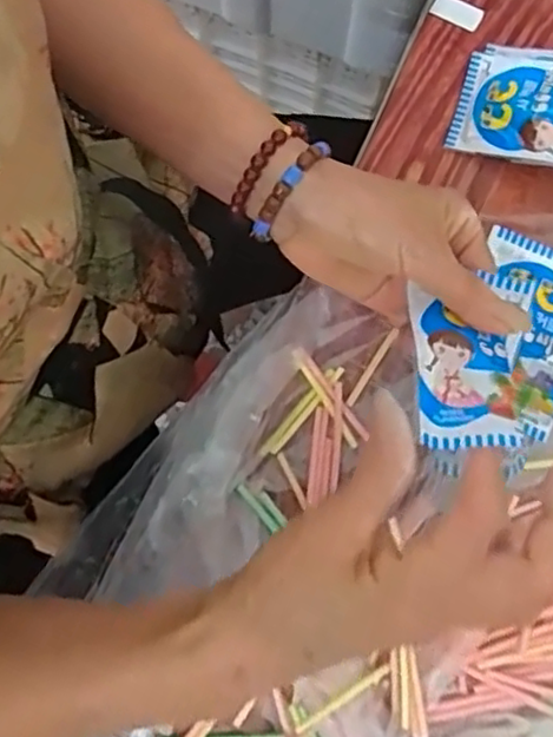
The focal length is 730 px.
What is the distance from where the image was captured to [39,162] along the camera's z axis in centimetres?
27.4

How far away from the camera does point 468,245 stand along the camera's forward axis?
14.06 inches

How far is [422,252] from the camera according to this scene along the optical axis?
34.6 centimetres

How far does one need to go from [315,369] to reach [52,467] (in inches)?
6.50

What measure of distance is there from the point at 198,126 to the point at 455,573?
0.752 ft

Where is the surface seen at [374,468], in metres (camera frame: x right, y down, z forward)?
(0.039, 0.035, 0.312)

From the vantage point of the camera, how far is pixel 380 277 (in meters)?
0.37

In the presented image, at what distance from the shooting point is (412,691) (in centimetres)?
40.9

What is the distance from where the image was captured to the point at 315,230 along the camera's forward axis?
348 millimetres

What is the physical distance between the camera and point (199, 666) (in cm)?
32.6

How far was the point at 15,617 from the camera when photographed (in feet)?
1.17

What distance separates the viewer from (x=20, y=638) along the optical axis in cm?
34.6

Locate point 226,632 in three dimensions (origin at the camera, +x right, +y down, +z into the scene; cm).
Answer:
(-2.0, 9.6, 31.9)

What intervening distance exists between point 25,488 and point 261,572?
0.19 m

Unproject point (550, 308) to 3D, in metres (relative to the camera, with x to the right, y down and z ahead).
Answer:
(0.157, -0.040, 0.426)

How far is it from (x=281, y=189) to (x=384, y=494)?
0.14 meters

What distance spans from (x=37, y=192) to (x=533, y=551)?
24.2 centimetres

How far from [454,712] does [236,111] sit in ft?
1.05
